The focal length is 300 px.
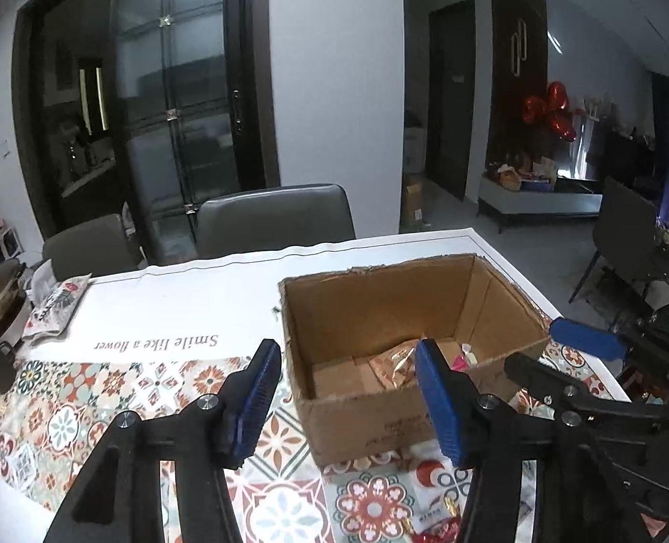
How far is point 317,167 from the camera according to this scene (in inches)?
52.39

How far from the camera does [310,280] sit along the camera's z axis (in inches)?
12.09

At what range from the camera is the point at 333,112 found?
119.2 cm

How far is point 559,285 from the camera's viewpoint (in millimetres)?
1587

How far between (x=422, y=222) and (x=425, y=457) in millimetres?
1532

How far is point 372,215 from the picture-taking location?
1.524m

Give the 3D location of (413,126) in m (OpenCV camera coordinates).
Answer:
(0.957, -1.790, 3.256)

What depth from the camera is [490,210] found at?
2351mm

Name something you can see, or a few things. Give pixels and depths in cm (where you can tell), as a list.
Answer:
- shiny gold snack bag (395,367): 34.3 cm
- cardboard box (376,415): 20.9 cm
- red wrapped candy (431,538)
- small pink candy (458,363)
- flowery cloth (110,400): 32.8 cm
- table (197,299): 52.7 cm

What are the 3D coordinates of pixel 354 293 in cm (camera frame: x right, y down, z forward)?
(2.1, 2.5, 32.6)

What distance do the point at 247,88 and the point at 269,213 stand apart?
34.31 inches

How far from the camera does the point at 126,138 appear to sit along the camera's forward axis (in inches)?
44.48

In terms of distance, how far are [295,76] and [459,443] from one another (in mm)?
1354

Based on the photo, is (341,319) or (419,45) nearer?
(341,319)

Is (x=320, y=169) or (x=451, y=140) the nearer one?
(x=320, y=169)

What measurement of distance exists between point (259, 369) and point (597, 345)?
186 mm

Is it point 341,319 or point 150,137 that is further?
point 150,137

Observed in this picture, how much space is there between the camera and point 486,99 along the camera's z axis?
197.3 cm
